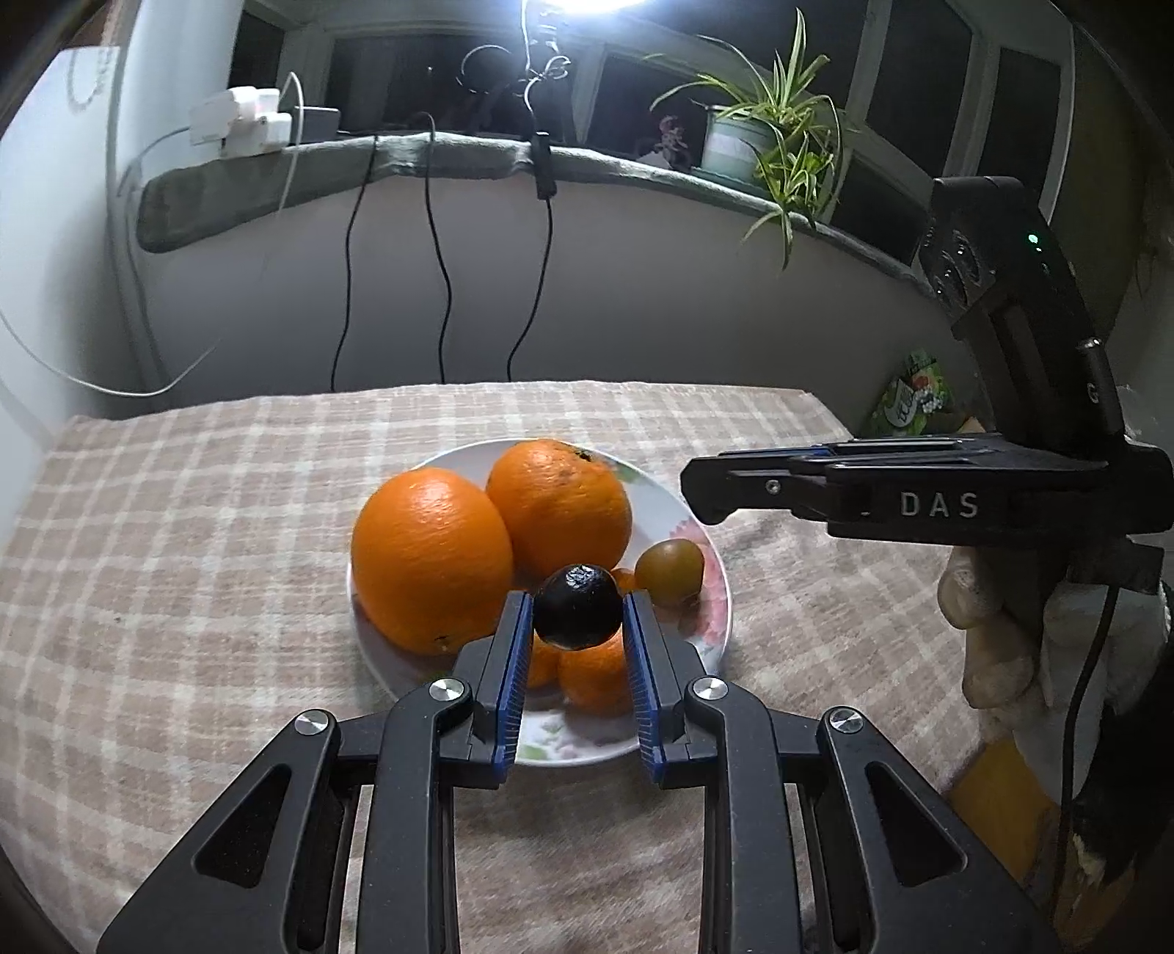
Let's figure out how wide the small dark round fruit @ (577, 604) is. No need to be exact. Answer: 23 mm
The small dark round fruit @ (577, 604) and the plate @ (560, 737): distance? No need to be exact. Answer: 70 mm
